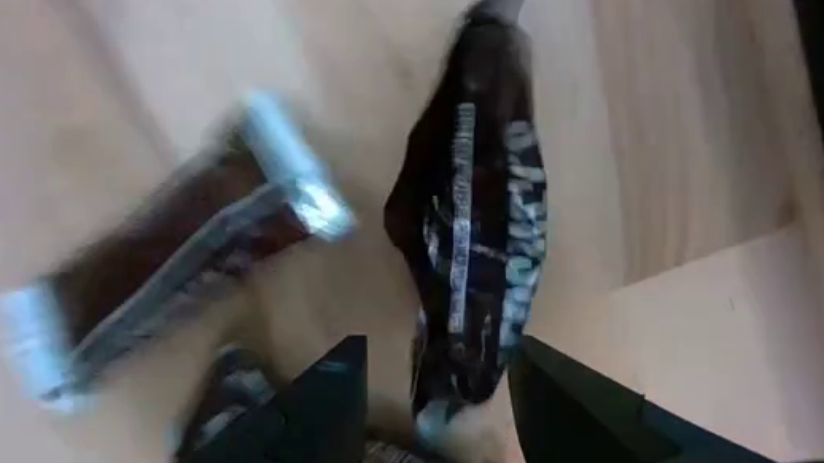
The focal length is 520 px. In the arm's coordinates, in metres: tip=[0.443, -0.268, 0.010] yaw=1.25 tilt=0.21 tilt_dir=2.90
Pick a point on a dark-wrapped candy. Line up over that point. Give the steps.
Dark-wrapped candy: at (476, 231)
Where the gripper would land: (451, 363)
Error right in the image ≈ 0.004 m
Error up in the image ≈ 0.028 m
Image right, in the arm's axes = (cos(yaw), sin(yaw)) = (cos(1.25), sin(1.25)) = (0.315, 0.949)
Image up, in the arm's axes = (-sin(yaw), cos(yaw)) = (-0.949, 0.315)
Move = error right × image right + error up × image up = 0.004 × (0.315, 0.949) + 0.028 × (-0.949, 0.315) = (-0.025, 0.013) m
New position = tip + move = (0.443, -0.268) + (-0.025, 0.013) = (0.418, -0.255) m
Distance to move = √((-0.025)² + 0.013²) = 0.028 m
Lined up before the move (within 0.02 m)? 0.028 ≥ 0.02, so no
